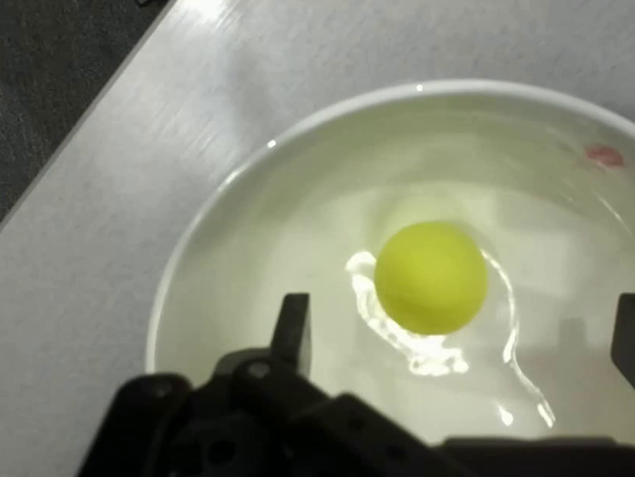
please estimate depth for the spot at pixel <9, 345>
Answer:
roughly 264 millimetres
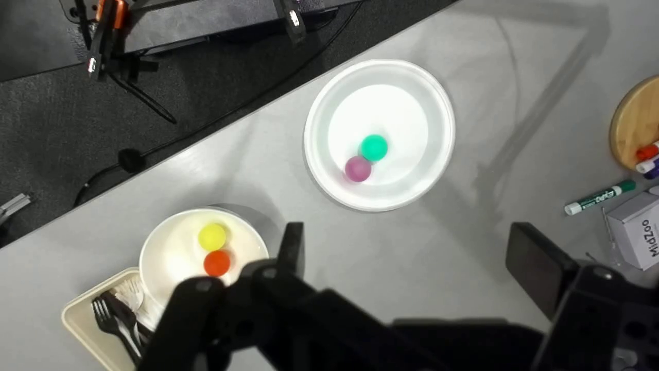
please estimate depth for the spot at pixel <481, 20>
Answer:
roughly 543 millimetres
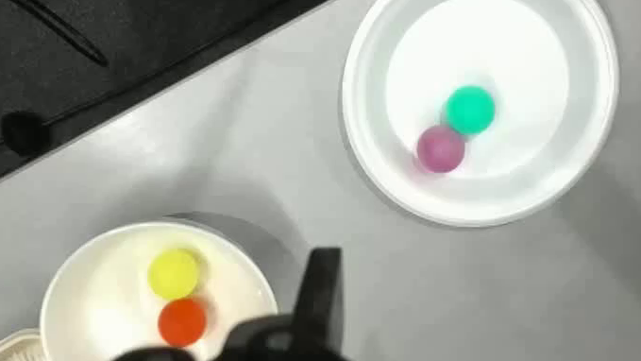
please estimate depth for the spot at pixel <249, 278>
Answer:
roughly 580 millimetres
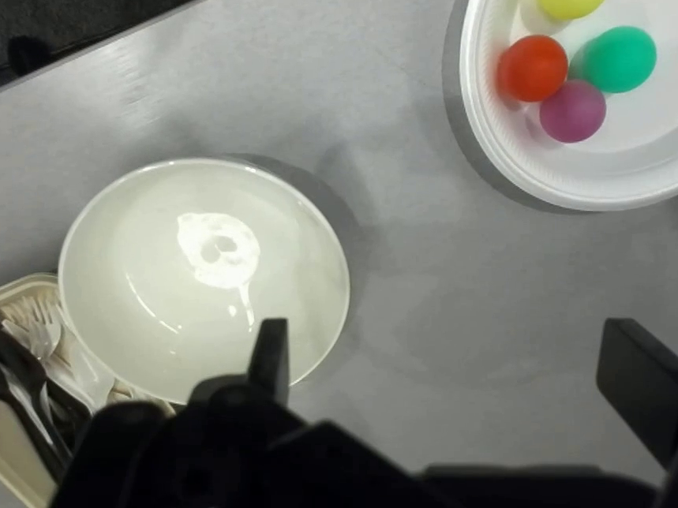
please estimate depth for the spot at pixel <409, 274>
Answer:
roughly 447 millimetres
